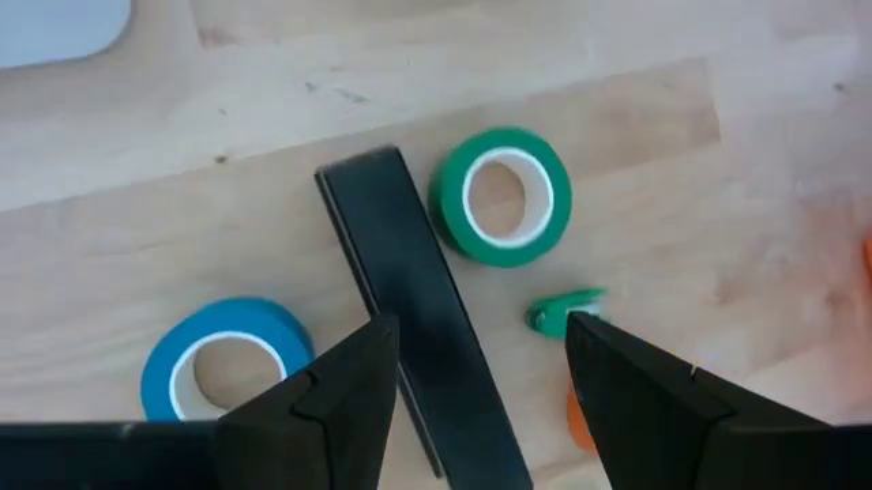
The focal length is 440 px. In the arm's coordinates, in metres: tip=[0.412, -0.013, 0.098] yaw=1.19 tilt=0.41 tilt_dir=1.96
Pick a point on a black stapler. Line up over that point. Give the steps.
Black stapler: at (423, 340)
Spot straight below the gripper: (422, 291)
Error right in the picture ≈ 0.000 m
Error up in the picture ≈ -0.018 m
Picture right, in the arm's axes = (cos(yaw), sin(yaw)) = (cos(1.19), sin(1.19)) = (0.372, 0.928)
Picture up, in the arm's axes = (-sin(yaw), cos(yaw)) = (-0.928, 0.372)
Move = error right · picture right + error up · picture up = 0.000 · (0.372, 0.928) + (-0.018) · (-0.928, 0.372) = (0.017, -0.007) m
New position = tip + move = (0.412, -0.013) + (0.017, -0.007) = (0.429, -0.020) m
Distance to move = √(0.017² + (-0.007)²) = 0.018 m
Lined up before moving (within 0.02 m)? 0.018 < 0.02, so yes
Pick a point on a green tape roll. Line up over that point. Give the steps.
Green tape roll: at (502, 195)
Spot straight below the gripper: (422, 291)
Error right in the picture ≈ 0.053 m
Error up in the picture ≈ 0.038 m
Picture right, in the arm's axes = (cos(yaw), sin(yaw)) = (cos(1.19), sin(1.19)) = (0.372, 0.928)
Picture up, in the arm's axes = (-sin(yaw), cos(yaw)) = (-0.928, 0.372)
Move = error right · picture right + error up · picture up = 0.053 · (0.372, 0.928) + 0.038 · (-0.928, 0.372) = (-0.016, 0.063) m
New position = tip + move = (0.412, -0.013) + (-0.016, 0.063) = (0.396, 0.050) m
Distance to move = √((-0.016)² + 0.063²) = 0.065 m
Lined up before moving (within 0.02 m)? 0.065 ≥ 0.02, so no
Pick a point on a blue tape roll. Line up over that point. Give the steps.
Blue tape roll: at (225, 361)
Spot straight below the gripper: (422, 291)
Error right in the picture ≈ -0.074 m
Error up in the picture ≈ -0.034 m
Picture right, in the arm's axes = (cos(yaw), sin(yaw)) = (cos(1.19), sin(1.19)) = (0.372, 0.928)
Picture up, in the arm's axes = (-sin(yaw), cos(yaw)) = (-0.928, 0.372)
Move = error right · picture right + error up · picture up = -0.074 · (0.372, 0.928) + (-0.034) · (-0.928, 0.372) = (0.004, -0.081) m
New position = tip + move = (0.412, -0.013) + (0.004, -0.081) = (0.416, -0.094) m
Distance to move = √(0.004² + (-0.081)²) = 0.081 m
Lined up before moving (within 0.02 m)? 0.081 ≥ 0.02, so no
